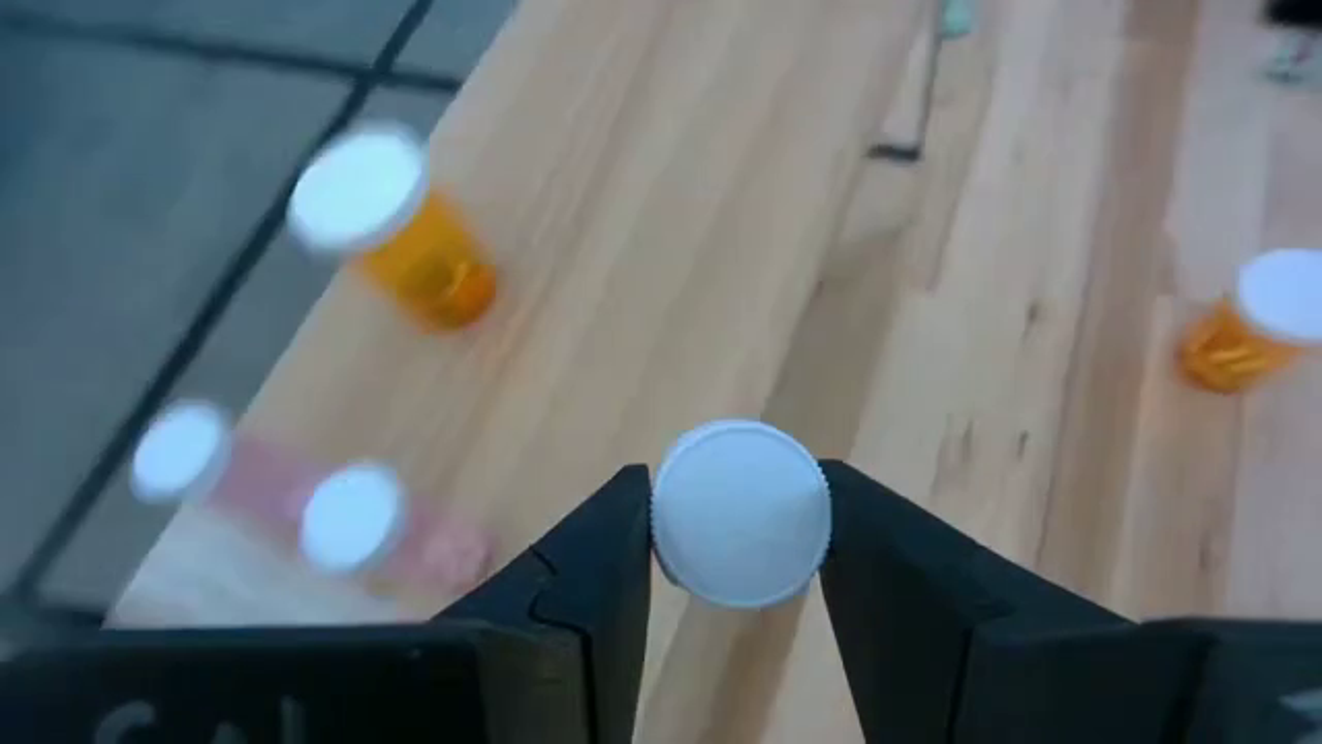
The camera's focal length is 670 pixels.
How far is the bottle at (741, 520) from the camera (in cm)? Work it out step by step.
Real size ≈ 2.7 cm
Edges: (741, 420), (741, 608)
Size in the image = 608 − 420 = 188 px
Depth = focal length × real size / size in the image = 670 × 2.7 / 188 = 9.6 cm
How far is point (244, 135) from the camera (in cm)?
198.7
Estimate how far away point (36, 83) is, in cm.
228.8
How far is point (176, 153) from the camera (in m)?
2.012
